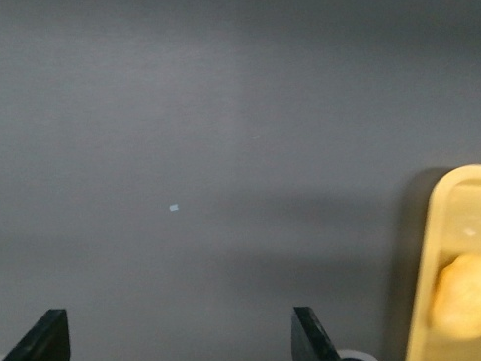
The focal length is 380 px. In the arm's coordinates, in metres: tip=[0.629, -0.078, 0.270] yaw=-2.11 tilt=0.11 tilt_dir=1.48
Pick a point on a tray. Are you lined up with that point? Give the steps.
Tray: at (468, 204)
Spot straight below the gripper: (220, 211)
Offset right in the image ~ 0.263 m
Offset up in the image ~ 0.008 m
Image right, in the arm's axes = (cos(yaw), sin(yaw)) = (cos(-2.11), sin(-2.11)) = (-0.513, -0.858)
Image up, in the arm's axes = (-sin(yaw), cos(yaw)) = (0.858, -0.513)
Move = offset right * image right + offset up * image up = 0.263 * (-0.513, -0.858) + 0.008 * (0.858, -0.513) = (-0.128, -0.230) m
Goal = tip + move = (0.629, -0.078) + (-0.128, -0.230) = (0.501, -0.308) m
Length of the move = sqrt((-0.128)**2 + (-0.230)**2) = 0.263 m
Lined up (within 0.02 m)? 0.263 >= 0.02, so no
